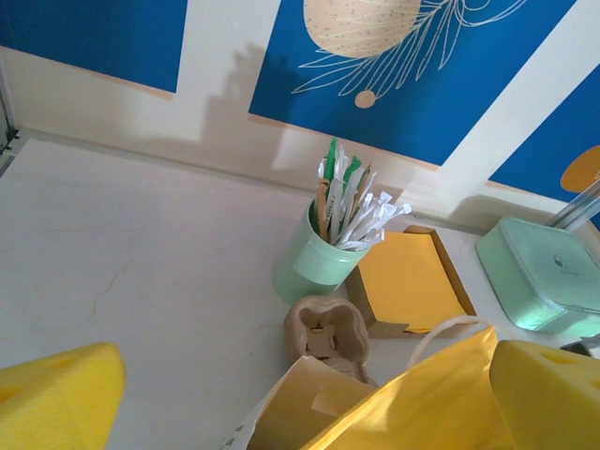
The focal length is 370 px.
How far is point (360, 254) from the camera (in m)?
0.487
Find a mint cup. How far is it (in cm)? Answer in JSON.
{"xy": [311, 267], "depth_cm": 50.9}
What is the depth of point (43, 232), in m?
0.514
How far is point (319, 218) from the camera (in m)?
0.498
